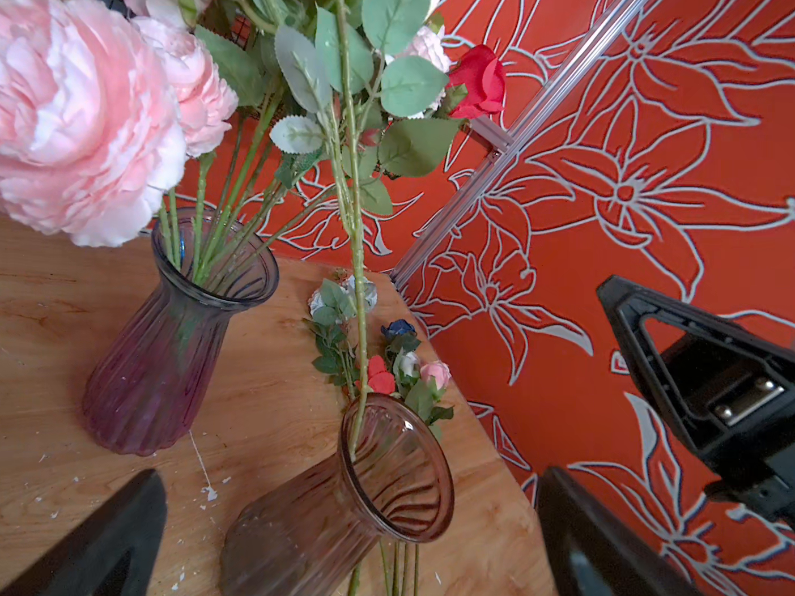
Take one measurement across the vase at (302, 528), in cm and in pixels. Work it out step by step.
Real size ≈ 22.2 cm
Edges: (220, 580), (438, 444)
Apparent size = √((438 - 220)² + (580 - 444)²) = 257 px
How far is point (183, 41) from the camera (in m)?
0.190
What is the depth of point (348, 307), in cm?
67.1
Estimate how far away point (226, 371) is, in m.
0.495
